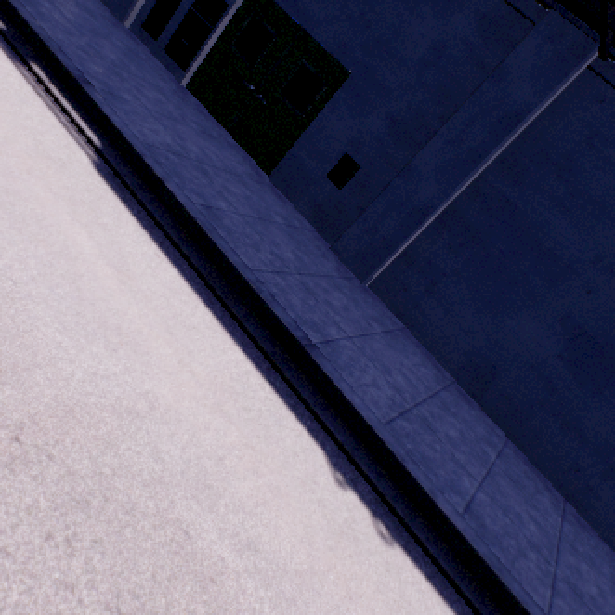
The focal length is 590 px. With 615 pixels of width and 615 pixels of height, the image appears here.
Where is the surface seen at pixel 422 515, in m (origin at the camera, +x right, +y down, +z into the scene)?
(1.19, 2.21, 6.29)

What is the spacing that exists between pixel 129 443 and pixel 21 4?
799cm

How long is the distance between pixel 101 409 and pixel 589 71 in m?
9.06

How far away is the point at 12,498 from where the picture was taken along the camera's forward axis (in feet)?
9.98

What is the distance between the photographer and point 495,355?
33.8 feet

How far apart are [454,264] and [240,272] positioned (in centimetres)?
473

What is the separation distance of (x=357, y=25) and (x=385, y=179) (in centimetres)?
281

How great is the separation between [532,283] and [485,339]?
1137 millimetres

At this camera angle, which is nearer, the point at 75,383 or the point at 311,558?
the point at 75,383

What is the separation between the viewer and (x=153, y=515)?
3.69 metres

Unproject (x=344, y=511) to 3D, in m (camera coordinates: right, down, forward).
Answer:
(0.32, 1.89, 5.39)

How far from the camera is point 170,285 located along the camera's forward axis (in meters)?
6.26

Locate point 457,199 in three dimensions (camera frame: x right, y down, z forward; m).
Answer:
(2.47, -1.77, 10.54)

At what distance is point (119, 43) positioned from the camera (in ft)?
38.3

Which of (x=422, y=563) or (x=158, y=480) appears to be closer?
(x=158, y=480)

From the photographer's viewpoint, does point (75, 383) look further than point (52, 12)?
No

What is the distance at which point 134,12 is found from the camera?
518 inches

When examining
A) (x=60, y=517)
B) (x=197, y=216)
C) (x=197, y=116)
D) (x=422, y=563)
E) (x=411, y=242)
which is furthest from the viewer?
(x=197, y=116)

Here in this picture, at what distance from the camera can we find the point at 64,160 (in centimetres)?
667

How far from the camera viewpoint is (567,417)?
32.4 ft

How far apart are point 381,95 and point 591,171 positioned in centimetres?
368

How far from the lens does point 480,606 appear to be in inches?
226

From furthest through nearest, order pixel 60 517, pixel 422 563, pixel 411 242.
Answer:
pixel 411 242
pixel 422 563
pixel 60 517
